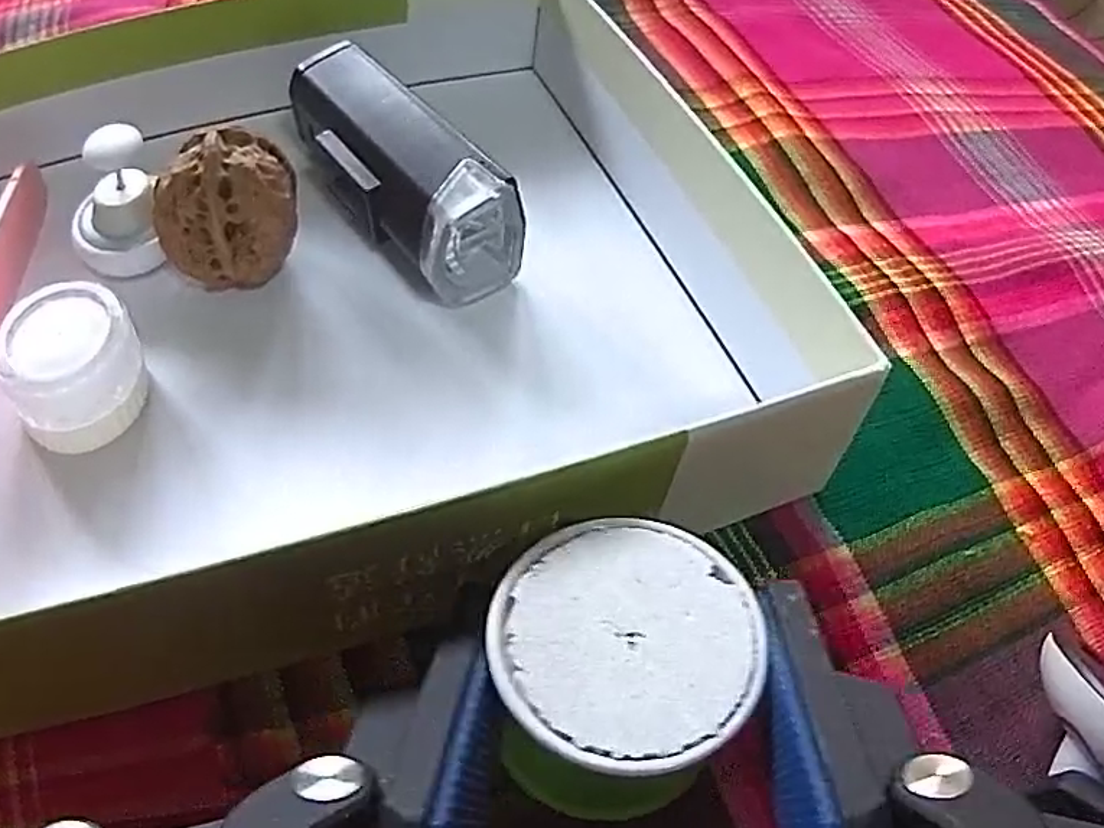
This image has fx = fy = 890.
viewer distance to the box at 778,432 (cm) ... 13.1
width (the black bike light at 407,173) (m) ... 0.026
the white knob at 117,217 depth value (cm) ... 15.2
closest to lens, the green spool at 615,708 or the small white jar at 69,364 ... green spool
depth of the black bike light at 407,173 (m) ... 0.159
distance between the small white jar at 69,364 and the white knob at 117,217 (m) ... 0.038
